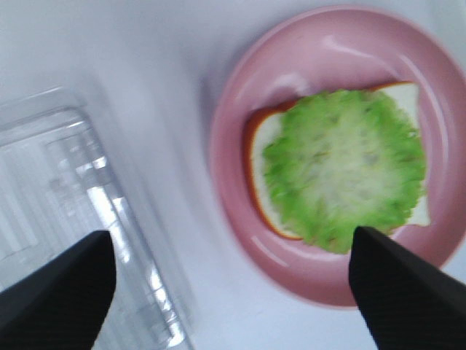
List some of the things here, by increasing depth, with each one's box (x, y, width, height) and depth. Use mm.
clear plastic container: [0, 88, 192, 262]; 234 mm
bread slice: [242, 82, 188, 158]; 236 mm
green lettuce: [263, 90, 163, 164]; 246 mm
pink plate: [210, 6, 256, 300]; 258 mm

